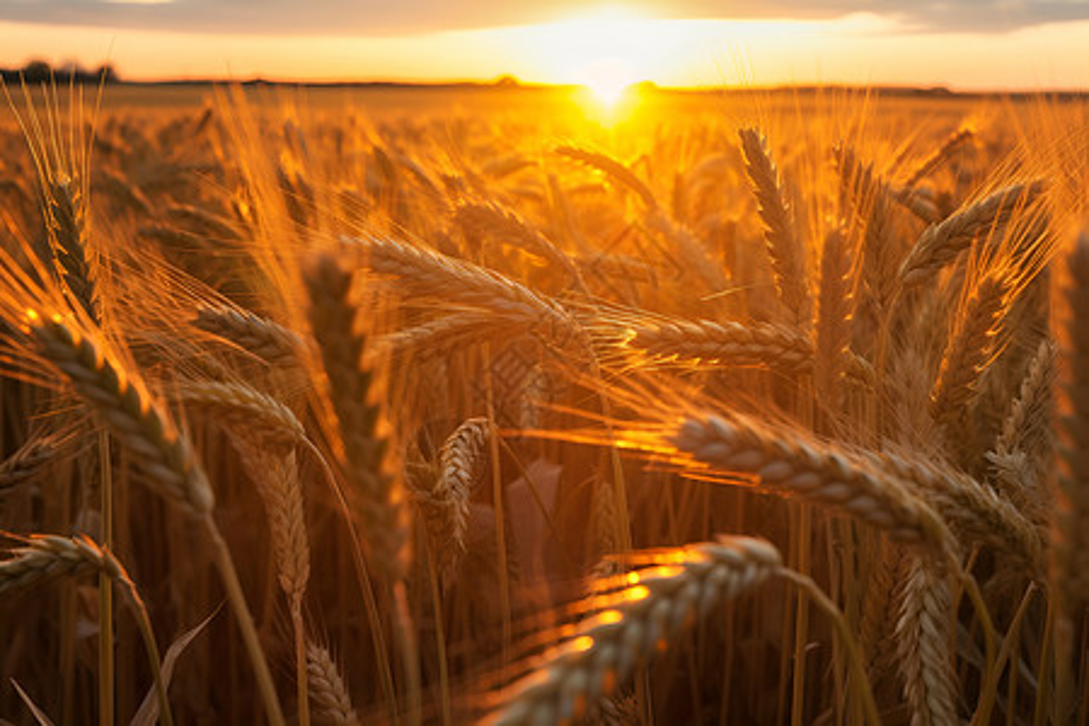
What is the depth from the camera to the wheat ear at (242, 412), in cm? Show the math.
Opposite edges: (179, 386), (306, 432)
Real span across the line of sight ≈ 5.5 cm
Span in the image = √((306 - 179)² + (432 - 386)²) = 135 px
Focal length ≈ 1240 px
Distance from the camera = focal length × real span / span in the image = 1240 × 5.5 / 135 = 50.5 cm
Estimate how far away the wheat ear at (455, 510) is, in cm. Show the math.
Opposite edges: (479, 417), (445, 583)
Real span across the line of sight ≈ 7.7 cm
Span in the image = √((479 - 445)² + (583 - 417)²) = 169 px
Distance from the camera = focal length × real span / span in the image = 1240 × 7.7 / 169 = 56.5 cm
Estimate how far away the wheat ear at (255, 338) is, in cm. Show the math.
Opposite edges: (196, 308), (304, 360)
Real span across the line of sight ≈ 5.4 cm
Span in the image = √((304 - 196)² + (360 - 308)²) = 120 px
Distance from the camera = focal length × real span / span in the image = 1240 × 5.4 / 120 = 55.8 cm
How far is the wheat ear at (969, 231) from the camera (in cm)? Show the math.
Opposite edges: (902, 285), (1044, 179)
Real span across the line of sight ≈ 9.0 cm
Span in the image = √((1044 - 902)² + (285 - 179)²) = 177 px
Distance from the camera = focal length × real span / span in the image = 1240 × 9.0 / 177 = 63.1 cm
